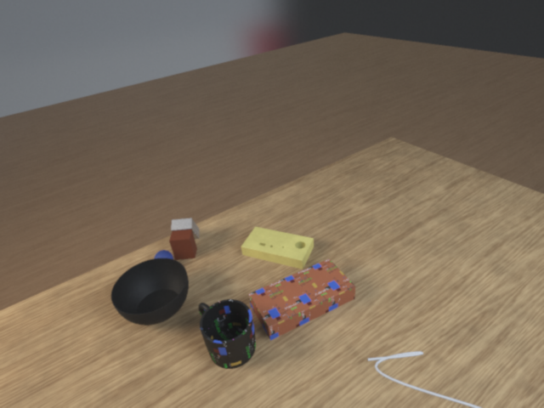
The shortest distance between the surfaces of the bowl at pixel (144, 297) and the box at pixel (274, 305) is 112 mm.
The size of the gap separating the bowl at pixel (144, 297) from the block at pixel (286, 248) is 136 mm.
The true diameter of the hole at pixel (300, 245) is 23 mm.
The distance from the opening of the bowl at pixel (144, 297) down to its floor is 60 mm.
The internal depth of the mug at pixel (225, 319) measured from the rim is 68 mm.
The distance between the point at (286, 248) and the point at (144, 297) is 299 mm.
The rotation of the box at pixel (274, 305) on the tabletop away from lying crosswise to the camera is 26°.
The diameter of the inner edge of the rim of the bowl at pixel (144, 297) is 134 mm.
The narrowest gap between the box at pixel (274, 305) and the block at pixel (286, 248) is 32 mm.
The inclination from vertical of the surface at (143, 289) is 40°.
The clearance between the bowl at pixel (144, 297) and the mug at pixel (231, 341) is 36 mm.
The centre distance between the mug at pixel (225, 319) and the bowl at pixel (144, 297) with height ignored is 178 mm.
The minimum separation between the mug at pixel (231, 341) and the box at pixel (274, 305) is 20 mm.
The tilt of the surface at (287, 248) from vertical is 90°.
